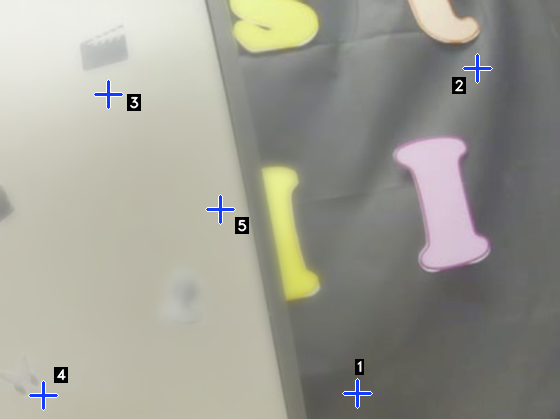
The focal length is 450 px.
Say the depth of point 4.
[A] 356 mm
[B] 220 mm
A
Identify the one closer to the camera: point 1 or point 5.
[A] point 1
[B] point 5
B
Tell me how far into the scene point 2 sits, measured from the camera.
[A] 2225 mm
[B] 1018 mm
B
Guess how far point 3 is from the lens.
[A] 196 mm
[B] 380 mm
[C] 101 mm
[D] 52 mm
B
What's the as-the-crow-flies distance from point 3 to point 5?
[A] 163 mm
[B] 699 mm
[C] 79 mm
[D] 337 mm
A
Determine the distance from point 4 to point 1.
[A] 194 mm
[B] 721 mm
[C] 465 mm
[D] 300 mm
B
